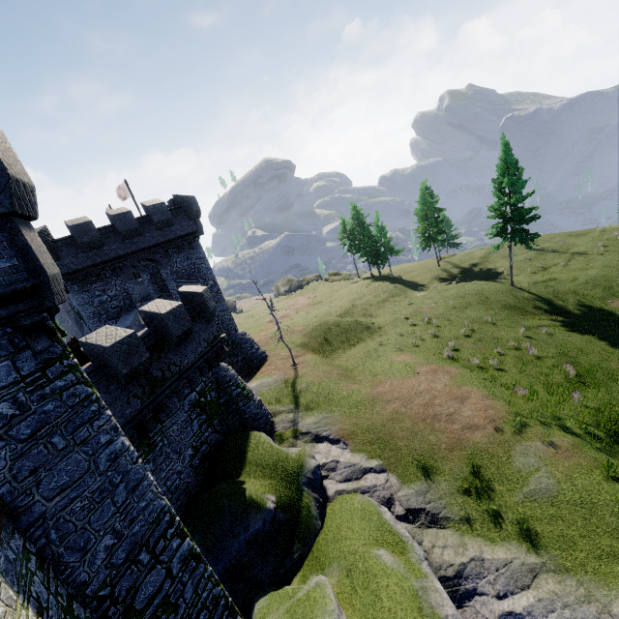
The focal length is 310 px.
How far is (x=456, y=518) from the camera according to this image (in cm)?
1273

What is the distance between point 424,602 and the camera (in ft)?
28.8

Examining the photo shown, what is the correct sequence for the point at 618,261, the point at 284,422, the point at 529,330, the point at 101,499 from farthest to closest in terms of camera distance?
the point at 618,261 → the point at 529,330 → the point at 284,422 → the point at 101,499

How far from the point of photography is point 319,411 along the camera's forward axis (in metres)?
20.1

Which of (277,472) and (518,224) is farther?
(518,224)

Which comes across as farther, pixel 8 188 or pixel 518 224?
pixel 518 224

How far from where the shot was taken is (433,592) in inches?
365

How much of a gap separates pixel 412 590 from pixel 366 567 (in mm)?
1853

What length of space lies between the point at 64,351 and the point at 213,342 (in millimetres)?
11164

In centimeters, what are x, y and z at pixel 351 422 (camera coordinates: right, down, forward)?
(252, 675, 1855)

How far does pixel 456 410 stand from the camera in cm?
1678

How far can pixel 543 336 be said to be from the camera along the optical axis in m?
25.1

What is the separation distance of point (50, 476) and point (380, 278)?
46.1 meters

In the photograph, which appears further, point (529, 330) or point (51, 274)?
point (529, 330)

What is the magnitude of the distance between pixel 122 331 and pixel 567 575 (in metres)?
17.8

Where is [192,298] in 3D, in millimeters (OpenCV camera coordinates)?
(-6449, -615, 17125)

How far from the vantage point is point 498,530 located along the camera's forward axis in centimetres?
1171

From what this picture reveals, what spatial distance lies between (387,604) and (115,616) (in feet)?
23.2

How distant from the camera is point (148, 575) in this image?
24.8 ft

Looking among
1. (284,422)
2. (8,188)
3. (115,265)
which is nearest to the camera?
(8,188)

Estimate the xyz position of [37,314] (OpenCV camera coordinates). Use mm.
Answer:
(-5426, 106, 6168)

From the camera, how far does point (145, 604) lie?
7.37 m

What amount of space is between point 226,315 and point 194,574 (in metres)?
21.1
